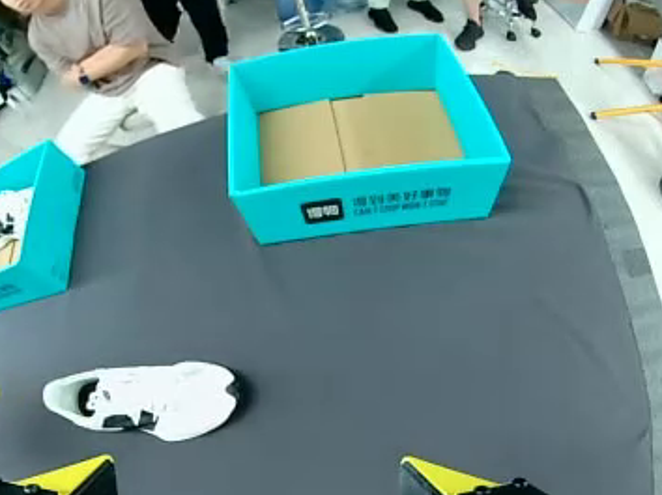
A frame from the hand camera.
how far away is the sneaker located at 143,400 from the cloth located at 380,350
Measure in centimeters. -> As the crow flies, the cloth located at 380,350 to the sneaker located at 143,400 is 33.2 cm.
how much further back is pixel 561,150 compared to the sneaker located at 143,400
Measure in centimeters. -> The offset in depth of pixel 561,150 relative to the sneaker located at 143,400 is 18.9 cm.
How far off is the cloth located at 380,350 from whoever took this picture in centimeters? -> In camera coordinates, the cloth located at 380,350 has a depth of 52.2 cm.
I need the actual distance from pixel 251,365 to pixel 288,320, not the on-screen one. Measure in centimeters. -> The Euclidean distance from pixel 251,365 to pixel 288,320 measures 8.4 cm.
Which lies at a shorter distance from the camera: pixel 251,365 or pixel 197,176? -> Pixel 251,365 and pixel 197,176 differ in depth, and the closer of them is pixel 251,365.
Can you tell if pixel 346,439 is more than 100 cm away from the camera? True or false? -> False.
